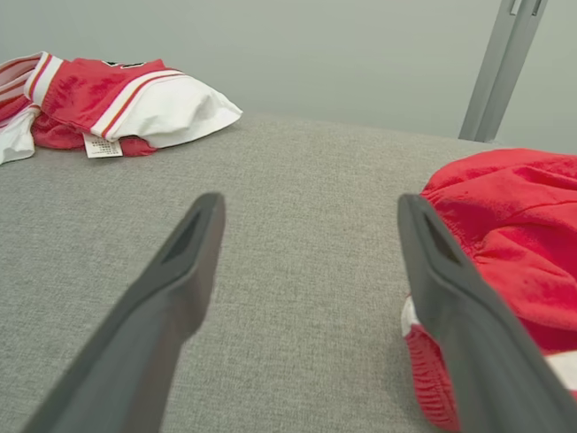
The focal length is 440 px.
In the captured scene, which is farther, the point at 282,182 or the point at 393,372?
the point at 282,182

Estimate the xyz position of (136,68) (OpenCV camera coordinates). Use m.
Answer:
(-0.131, -0.128, 0.365)

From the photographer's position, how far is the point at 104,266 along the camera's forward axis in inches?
10.02

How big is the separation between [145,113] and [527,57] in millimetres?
593

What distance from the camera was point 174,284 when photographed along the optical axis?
83mm

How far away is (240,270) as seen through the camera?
260 mm

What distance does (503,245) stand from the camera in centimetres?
23.7

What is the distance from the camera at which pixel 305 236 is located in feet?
0.943

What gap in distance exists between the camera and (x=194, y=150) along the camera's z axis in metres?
0.364

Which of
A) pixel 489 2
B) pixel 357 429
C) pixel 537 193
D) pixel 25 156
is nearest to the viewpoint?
pixel 357 429

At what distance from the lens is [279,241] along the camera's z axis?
0.282m

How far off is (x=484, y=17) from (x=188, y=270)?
0.680m

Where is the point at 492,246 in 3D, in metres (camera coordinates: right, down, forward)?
(0.114, 0.017, 0.240)

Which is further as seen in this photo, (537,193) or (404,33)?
(404,33)

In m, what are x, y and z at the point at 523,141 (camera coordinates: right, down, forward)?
(0.399, -0.127, 0.709)

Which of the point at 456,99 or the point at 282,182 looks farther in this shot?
the point at 456,99

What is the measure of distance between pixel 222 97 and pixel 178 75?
0.145 ft

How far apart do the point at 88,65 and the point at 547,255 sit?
36.2 cm

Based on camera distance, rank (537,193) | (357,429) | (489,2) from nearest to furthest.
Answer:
(357,429) < (537,193) < (489,2)

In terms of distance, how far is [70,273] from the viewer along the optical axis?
24.8 centimetres

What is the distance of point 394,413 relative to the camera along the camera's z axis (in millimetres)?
202

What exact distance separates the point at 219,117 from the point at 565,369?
319mm

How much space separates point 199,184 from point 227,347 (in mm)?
143
